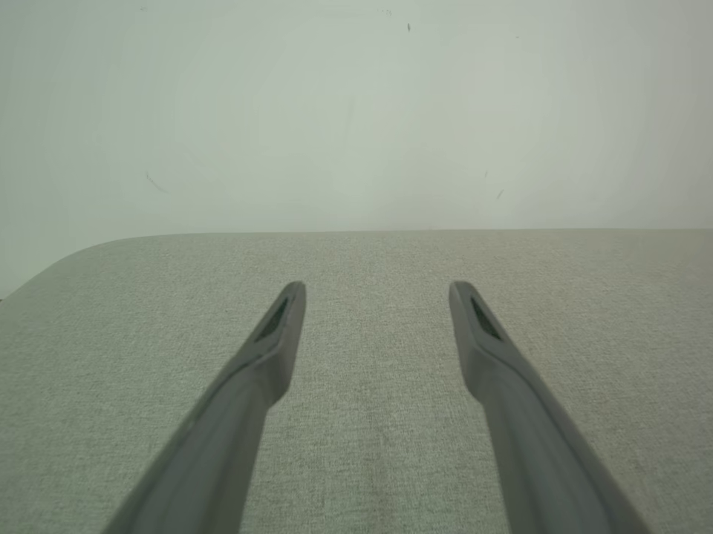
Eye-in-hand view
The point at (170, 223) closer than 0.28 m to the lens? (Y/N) N
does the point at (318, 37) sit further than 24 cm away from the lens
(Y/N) Y
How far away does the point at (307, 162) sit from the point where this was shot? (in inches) 21.8 in
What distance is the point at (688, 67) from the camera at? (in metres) 0.514 m
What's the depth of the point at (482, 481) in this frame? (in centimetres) 18.1 cm
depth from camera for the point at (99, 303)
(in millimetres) 317 mm
